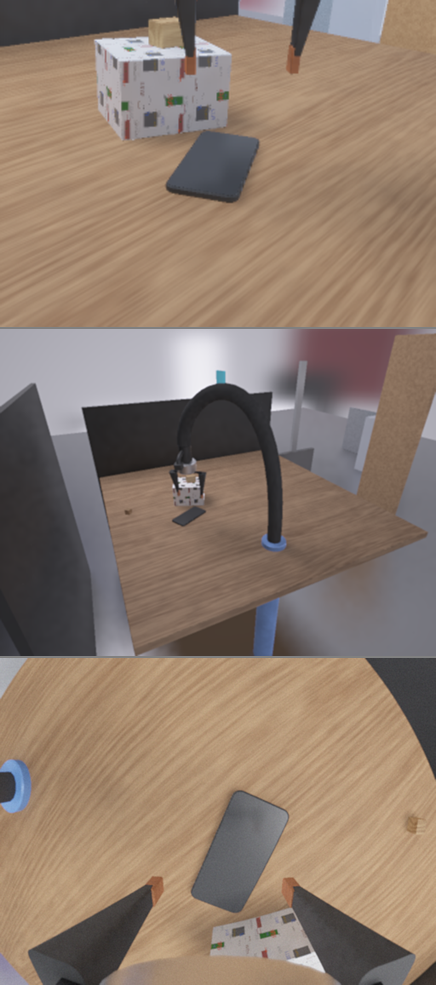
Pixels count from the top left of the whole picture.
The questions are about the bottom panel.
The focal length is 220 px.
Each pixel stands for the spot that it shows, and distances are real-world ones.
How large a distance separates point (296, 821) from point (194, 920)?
19.4 cm

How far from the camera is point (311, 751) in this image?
0.806ft

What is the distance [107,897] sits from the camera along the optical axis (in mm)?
298

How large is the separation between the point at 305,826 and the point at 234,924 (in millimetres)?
164

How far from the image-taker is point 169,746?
25.4cm

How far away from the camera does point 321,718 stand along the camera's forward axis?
23.7 centimetres

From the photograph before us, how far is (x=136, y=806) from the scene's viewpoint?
26.9 cm

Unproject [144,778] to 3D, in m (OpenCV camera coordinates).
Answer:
(-0.090, -0.052, 0.262)

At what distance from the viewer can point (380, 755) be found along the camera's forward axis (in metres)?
0.24

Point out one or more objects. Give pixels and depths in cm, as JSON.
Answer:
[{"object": "box", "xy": [266, 939], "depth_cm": 23.7}, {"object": "phone", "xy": [239, 851], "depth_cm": 26.5}, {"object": "cube", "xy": [416, 826], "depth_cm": 23.3}]

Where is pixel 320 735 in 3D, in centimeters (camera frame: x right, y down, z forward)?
(12.6, -10.7, 24.1)

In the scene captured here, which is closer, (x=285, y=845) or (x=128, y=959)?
(x=285, y=845)

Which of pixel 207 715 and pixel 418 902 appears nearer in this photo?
pixel 207 715

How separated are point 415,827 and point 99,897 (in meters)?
0.48

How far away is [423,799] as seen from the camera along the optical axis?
245 mm

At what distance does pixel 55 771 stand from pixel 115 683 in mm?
153

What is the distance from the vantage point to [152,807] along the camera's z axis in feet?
0.88
